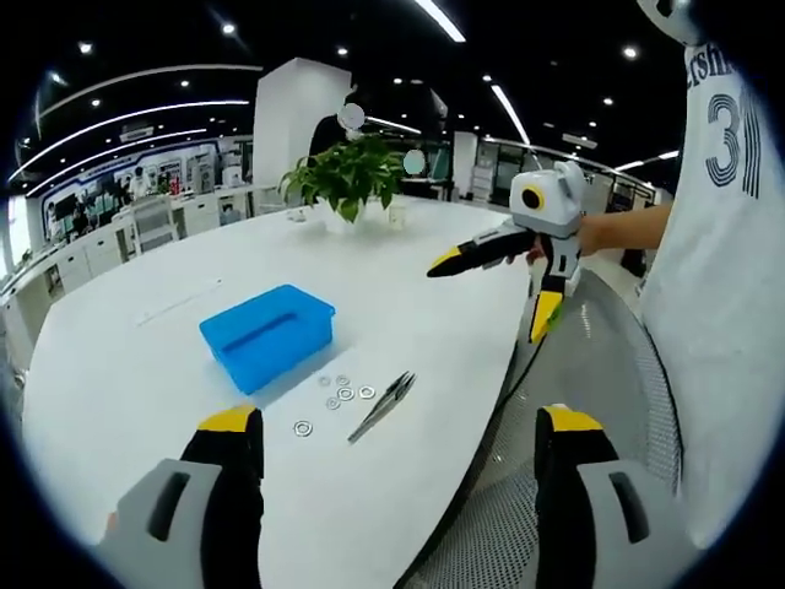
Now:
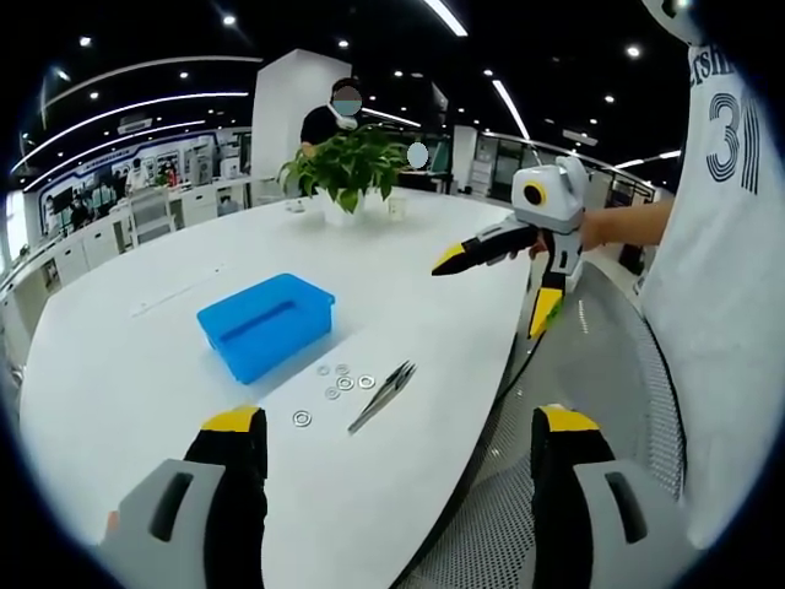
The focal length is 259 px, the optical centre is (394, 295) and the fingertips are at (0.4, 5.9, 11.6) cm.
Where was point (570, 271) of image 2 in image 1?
[570, 275]
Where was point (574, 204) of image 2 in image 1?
[572, 208]
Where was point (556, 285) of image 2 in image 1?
[555, 288]
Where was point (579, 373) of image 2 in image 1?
[580, 378]
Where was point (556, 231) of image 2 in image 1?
[554, 235]
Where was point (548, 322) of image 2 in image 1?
[549, 325]
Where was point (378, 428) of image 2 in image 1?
[378, 438]
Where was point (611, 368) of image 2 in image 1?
[611, 373]
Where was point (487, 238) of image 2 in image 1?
[483, 242]
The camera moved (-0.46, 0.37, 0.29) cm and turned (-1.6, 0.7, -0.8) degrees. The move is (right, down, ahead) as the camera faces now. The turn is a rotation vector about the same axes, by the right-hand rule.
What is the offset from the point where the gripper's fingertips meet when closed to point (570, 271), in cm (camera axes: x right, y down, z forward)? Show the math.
Match in image 1: (570, 275)
Lens distortion: too large to triangulate
Depth ≈ 21.7 cm
Right of the camera ≈ 17.8 cm
Down from the camera ≈ -2.4 cm
Offset = (right, down, depth) − fingertips = (17.8, -2.4, 21.7) − (0.4, 5.9, 11.6) = (17.4, -8.3, 10.1) cm
Between the fingers? no
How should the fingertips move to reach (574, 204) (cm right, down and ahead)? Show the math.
Match in image 1: (572, 208)
Lens distortion: too large to triangulate
Depth ≈ 20.6 cm
Right of the camera ≈ 18.4 cm
Down from the camera ≈ -9.3 cm
Offset = (right, down, depth) − fingertips = (18.4, -9.3, 20.6) − (0.4, 5.9, 11.6) = (18.0, -15.2, 9.0) cm
Between the fingers? no
